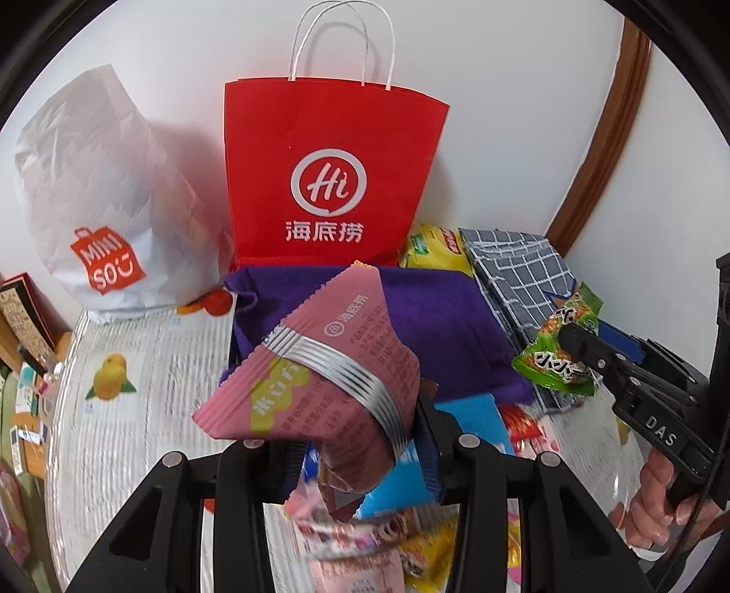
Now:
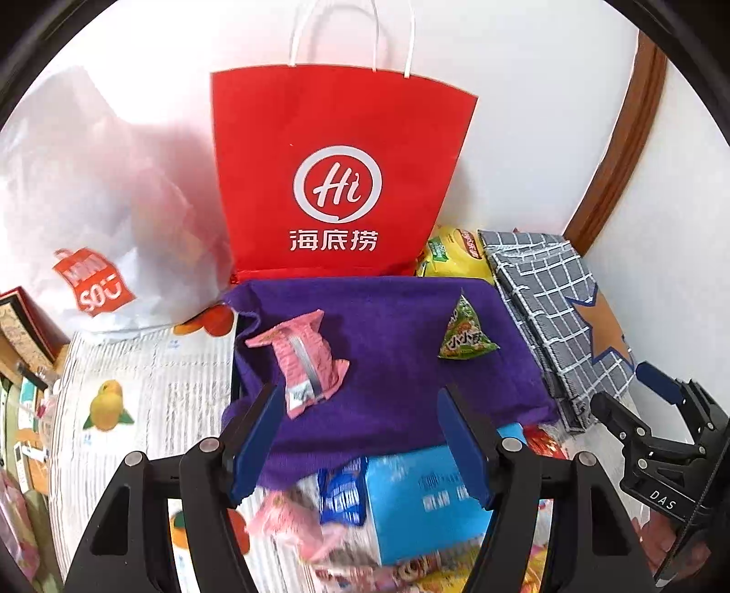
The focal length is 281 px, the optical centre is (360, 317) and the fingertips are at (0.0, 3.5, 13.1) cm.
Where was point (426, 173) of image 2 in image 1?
[404, 173]
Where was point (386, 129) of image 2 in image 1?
[370, 135]
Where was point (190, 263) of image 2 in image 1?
[196, 248]
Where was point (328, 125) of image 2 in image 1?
[321, 131]
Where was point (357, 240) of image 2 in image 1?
[345, 231]
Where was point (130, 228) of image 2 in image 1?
[148, 211]
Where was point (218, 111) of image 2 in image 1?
[230, 117]
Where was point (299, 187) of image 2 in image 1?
[295, 184]
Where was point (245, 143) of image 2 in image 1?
[251, 144]
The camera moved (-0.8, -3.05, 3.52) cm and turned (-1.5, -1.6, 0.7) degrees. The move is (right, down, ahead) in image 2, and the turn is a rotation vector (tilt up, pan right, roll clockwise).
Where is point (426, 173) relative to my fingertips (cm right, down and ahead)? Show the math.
Match in image 1: (404, 173)
Lens distortion: too large to triangulate
Depth by eye ~ 24.3 cm
Right of the camera ~ 6.4 cm
Down from the camera ~ -14.1 cm
From the fingertips = (right, down, depth) - fingertips = (6.4, -14.1, 24.3) - (0.0, 3.5, 13.1) = (6.4, -17.6, 11.2) cm
Is that point where the fingertips would close? no
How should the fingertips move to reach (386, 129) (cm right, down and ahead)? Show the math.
Match in image 1: (370, 135)
Lens distortion: too large to triangulate
Depth by eye ~ 20.4 cm
Right of the camera ~ 2.3 cm
Down from the camera ~ -16.3 cm
From the fingertips = (right, down, depth) - fingertips = (2.3, -16.3, 20.4) - (0.0, 3.5, 13.1) = (2.3, -19.8, 7.3) cm
Is that point where the fingertips would close? no
